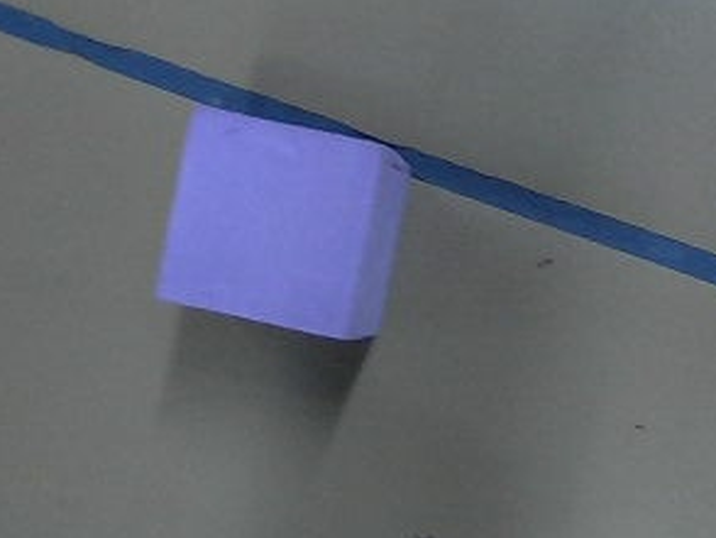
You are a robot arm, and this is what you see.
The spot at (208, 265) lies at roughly 0.35m from the camera.
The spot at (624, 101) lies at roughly 0.39m from the camera.
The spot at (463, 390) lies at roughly 0.39m from the camera.
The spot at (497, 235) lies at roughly 0.39m from the camera.
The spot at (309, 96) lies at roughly 0.41m from the camera.
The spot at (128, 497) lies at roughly 0.41m from the camera.
